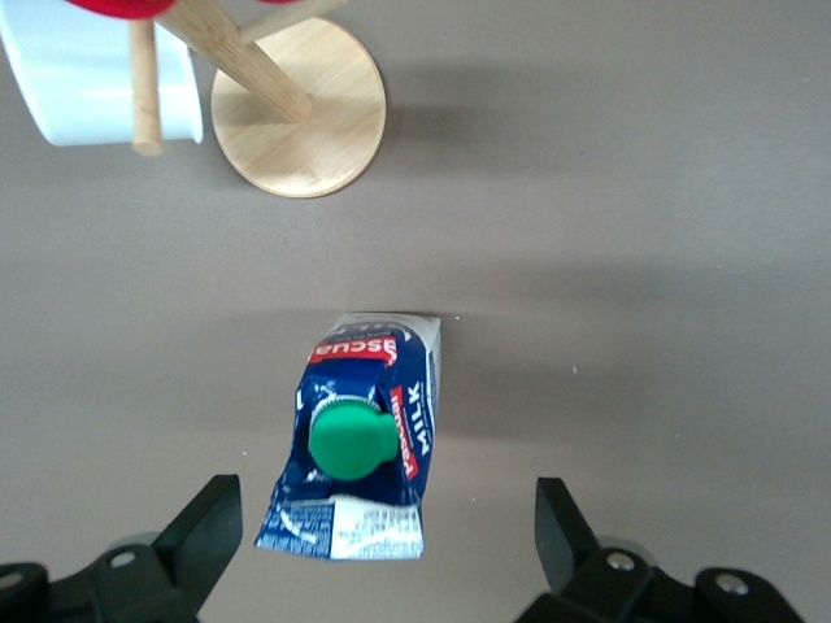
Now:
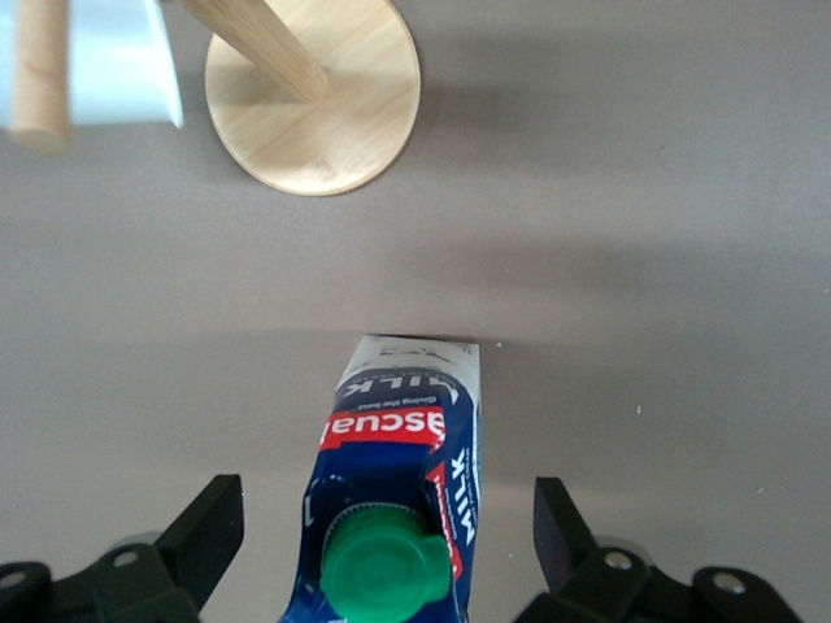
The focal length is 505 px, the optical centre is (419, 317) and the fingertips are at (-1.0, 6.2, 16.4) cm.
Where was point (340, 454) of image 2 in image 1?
[321, 366]
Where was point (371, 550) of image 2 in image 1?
[342, 423]
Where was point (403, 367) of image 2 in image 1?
[371, 321]
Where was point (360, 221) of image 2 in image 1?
[339, 217]
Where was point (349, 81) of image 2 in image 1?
[328, 104]
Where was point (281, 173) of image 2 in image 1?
[274, 179]
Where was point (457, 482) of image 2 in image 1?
[414, 406]
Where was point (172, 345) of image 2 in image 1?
[182, 327]
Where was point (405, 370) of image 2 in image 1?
[372, 322]
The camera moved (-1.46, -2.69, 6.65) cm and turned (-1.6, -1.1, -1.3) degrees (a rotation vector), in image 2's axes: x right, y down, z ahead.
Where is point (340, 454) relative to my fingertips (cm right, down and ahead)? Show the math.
Same point in image 1: (321, 366)
Lens distortion: small
Without the rotation = (321, 366) rotated by (1.6, 1.1, 1.3) degrees = (330, 350)
Parallax in y = 350 − 454 = -104 px
Pixels from centre = 350 − 317 = 33 px
Depth = (focal length × move down − pixels from centre × move ahead) / parallax = (505 × (-2.69) − 33 × 6.65) / (-104) = (-1358.45 − 219.45) / (-104) = -1577.9 / (-104) = 15.2 cm
Right of the camera = (x − centre x) × depth / focal length = (340 − 419) × 15.2 / 505 = -2.4 cm
Down from the camera = (y − centre y) × depth / focal length = (454 − 317) × 15.2 / 505 = 4.1 cm
Offset = (right, down, depth) − fingertips = (-2.4, 4.1, 15.2) − (-1.0, 6.2, 16.4) = (-1.4, -2.1, -1.2) cm
Would closing now pinch that exact spot? no
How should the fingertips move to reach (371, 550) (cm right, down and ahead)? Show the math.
Same point in image 1: (342, 423)
Lens distortion: small
Without the rotation = (342, 423) rotated by (1.6, 1.1, 1.3) degrees = (350, 406)
Parallax in y = 406 − 550 = -144 px
Pixels from centre = 406 − 317 = 89 px
Depth = (focal length × move down − pixels from centre × move ahead) / parallax = (505 × (-2.69) − 89 × 6.65) / (-144) = (-1358.45 − 591.85) / (-144) = -1950.3 / (-144) = 13.5 cm
Right of the camera = (x − centre x) × depth / focal length = (371 − 419) × 13.5 / 505 = -1.3 cm
Down from the camera = (y − centre y) × depth / focal length = (550 − 317) × 13.5 / 505 = 6.2 cm
Offset = (right, down, depth) − fingertips = (-1.3, 6.2, 13.5) − (-1.0, 6.2, 16.4) = (-0.3, 0.0, -2.9) cm
Would closing now pinch that exact spot? maybe
